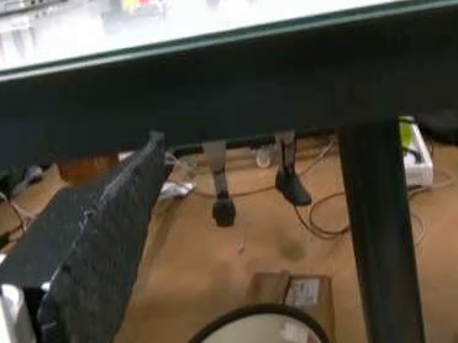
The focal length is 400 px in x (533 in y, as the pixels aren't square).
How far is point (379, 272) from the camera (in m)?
0.28
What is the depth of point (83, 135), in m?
0.22
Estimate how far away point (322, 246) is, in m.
1.45
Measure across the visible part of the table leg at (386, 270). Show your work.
Physical span ~ 3.9 cm
Edges: (359, 274), (415, 267)
Span in pixels = sqrt((415 - 359)**2 + (274 - 267)**2) = 56 px
